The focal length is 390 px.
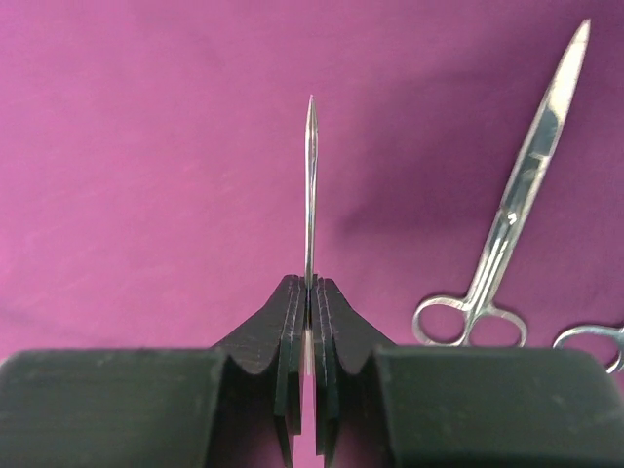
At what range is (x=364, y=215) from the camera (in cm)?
16.6

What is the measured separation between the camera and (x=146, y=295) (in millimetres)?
231

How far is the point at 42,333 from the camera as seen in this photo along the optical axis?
28.3 cm

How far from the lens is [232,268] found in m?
0.20

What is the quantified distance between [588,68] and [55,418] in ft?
0.52

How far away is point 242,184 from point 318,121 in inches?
1.88

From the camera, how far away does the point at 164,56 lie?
0.16 metres

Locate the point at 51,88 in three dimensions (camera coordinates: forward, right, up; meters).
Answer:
(0.189, -0.129, 0.072)

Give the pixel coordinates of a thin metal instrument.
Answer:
(311, 185)

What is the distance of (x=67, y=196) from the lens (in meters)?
0.22

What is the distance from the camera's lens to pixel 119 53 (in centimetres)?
17.0

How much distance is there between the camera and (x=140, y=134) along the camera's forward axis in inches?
7.25

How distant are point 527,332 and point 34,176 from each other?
0.884 feet

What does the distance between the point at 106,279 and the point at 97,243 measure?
0.98 inches

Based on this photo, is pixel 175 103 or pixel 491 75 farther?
pixel 175 103

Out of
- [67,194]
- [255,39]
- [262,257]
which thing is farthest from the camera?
[67,194]

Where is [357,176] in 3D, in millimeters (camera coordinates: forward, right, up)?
(160, 20, 23)

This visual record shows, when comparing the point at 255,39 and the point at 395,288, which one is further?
the point at 395,288
